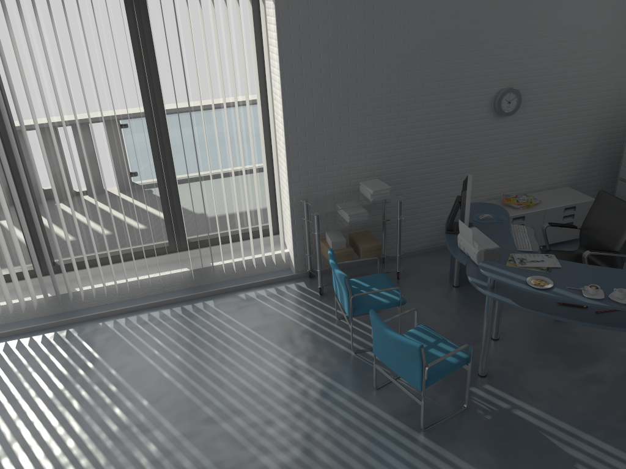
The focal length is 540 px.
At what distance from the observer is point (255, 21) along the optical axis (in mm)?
4861

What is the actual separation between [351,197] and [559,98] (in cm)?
246

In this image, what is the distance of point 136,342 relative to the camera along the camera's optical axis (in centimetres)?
459

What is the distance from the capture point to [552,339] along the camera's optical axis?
171 inches

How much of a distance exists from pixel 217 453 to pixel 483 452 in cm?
167

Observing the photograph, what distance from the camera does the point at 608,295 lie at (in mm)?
3255

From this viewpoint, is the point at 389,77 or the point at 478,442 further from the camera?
the point at 389,77

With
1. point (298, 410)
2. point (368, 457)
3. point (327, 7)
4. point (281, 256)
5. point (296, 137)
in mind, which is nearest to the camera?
point (368, 457)

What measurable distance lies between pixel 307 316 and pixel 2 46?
339 cm

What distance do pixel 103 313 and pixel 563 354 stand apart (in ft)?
12.9

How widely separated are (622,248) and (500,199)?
1.58 m

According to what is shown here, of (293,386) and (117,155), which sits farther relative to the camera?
(117,155)

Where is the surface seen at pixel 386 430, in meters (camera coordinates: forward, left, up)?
(3.56, -0.48, -1.29)

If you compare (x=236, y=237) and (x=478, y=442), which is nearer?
(x=478, y=442)

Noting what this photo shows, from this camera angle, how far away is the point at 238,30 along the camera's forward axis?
453 centimetres

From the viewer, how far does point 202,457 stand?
344cm

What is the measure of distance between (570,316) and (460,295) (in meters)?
1.69

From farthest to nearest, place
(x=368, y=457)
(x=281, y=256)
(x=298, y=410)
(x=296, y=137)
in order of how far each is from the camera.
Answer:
(x=281, y=256)
(x=296, y=137)
(x=298, y=410)
(x=368, y=457)

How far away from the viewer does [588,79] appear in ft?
18.3

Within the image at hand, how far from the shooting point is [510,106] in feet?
17.6

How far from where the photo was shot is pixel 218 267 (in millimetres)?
5382

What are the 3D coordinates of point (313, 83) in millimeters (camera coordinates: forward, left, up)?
(4722, -3, 1318)

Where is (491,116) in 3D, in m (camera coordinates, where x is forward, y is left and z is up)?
(5.40, -1.78, 1.17)
